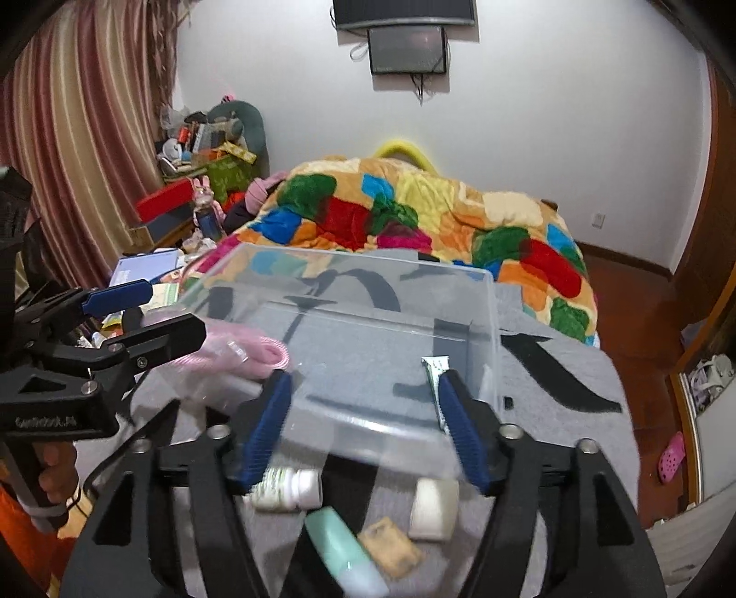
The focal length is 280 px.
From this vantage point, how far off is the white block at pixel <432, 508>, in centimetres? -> 12.1 centimetres
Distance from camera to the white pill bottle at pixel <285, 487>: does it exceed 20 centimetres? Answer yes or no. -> no
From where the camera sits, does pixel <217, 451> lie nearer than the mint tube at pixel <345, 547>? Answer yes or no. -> yes
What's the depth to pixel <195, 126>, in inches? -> 54.7 inches
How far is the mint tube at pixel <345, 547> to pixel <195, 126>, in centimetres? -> 215.6 centimetres
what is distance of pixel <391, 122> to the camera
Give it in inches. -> 53.5 inches
